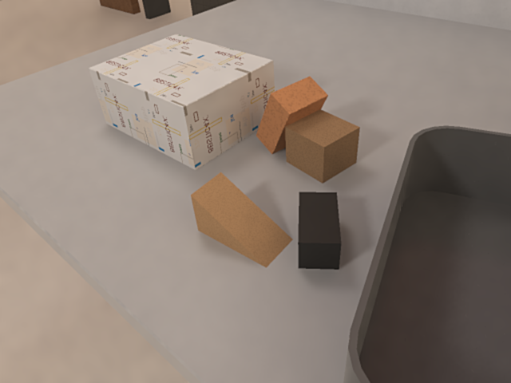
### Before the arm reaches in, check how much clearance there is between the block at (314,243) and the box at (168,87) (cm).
14.9 cm

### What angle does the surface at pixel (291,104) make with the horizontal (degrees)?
26 deg

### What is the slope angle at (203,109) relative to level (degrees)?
90 deg

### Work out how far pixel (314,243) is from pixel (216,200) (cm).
10.5 cm

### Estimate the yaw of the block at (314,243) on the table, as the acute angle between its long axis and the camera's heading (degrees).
8 deg

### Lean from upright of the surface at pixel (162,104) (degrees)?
1 deg

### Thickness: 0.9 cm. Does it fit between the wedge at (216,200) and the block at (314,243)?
Nope

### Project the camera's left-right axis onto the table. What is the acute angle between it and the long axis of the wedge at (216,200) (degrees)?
38 deg

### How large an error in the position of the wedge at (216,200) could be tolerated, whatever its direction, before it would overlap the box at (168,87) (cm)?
8.1 cm

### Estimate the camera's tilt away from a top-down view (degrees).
51 deg

